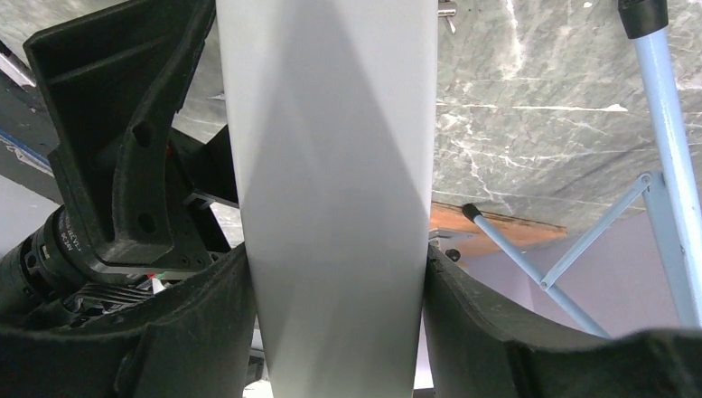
Operator: Calculate the distance from the spot at (647, 13) to the spot at (324, 334).
1: 144 mm 2: 213 mm
Robot: 2: 213 mm
Operator: Calculate the distance from the spot at (483, 142) to the spot at (92, 115).
1: 124 mm 2: 306 mm 3: 195 mm 4: 481 mm
Robot: 2: 306 mm
Operator: Calculate the distance from the spot at (484, 387) to the spot at (639, 95).
1: 168 mm 2: 324 mm
Robot: 2: 324 mm
Operator: Which sits closer to the camera, the spot at (191, 158) or the spot at (92, 115), in this frame?
1: the spot at (92, 115) 2: the spot at (191, 158)
Robot: 1: the spot at (92, 115)
Operator: Tell me the distance from the viewpoint to the spot at (639, 95).
1: 2658 mm 2: 614 mm 3: 1277 mm 4: 295 mm
Robot: 4: 295 mm
